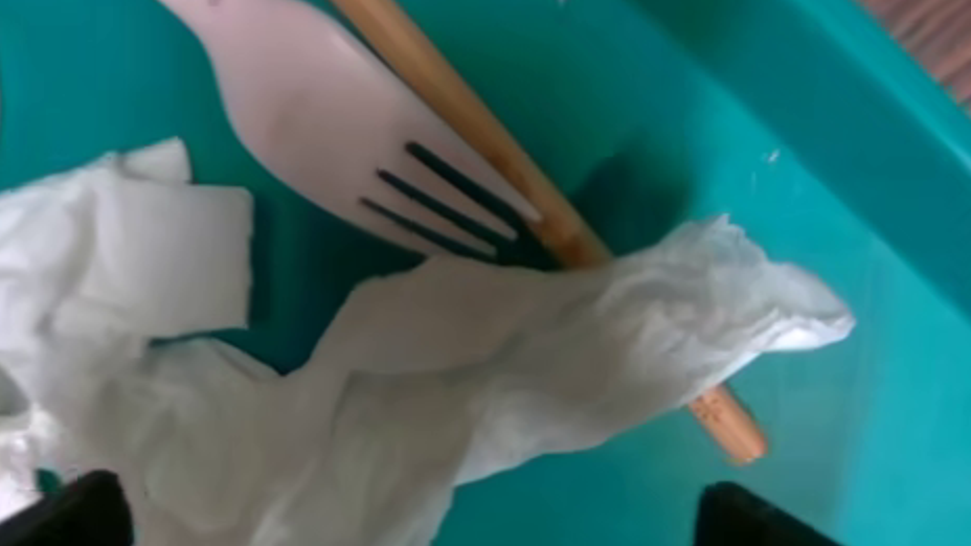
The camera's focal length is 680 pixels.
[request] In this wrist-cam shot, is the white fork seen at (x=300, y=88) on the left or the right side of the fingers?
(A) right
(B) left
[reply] (B) left
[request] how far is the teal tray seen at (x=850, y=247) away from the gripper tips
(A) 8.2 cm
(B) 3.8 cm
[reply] (A) 8.2 cm
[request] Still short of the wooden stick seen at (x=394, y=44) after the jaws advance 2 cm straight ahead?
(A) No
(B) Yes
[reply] (B) Yes
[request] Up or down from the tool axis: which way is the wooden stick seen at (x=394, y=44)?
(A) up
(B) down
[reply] (A) up
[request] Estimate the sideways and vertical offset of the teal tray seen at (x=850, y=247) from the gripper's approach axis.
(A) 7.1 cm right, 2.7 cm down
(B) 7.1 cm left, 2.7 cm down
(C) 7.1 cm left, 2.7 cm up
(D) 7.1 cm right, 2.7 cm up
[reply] (D) 7.1 cm right, 2.7 cm up
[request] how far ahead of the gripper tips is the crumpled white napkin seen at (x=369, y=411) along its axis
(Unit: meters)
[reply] 0.017 m
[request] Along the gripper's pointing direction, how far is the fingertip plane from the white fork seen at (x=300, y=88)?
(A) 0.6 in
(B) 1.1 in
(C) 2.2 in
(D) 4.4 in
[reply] (B) 1.1 in
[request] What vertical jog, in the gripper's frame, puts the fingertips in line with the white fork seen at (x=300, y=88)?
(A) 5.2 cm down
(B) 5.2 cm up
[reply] (B) 5.2 cm up
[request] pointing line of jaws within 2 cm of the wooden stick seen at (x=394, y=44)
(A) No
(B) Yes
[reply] (A) No
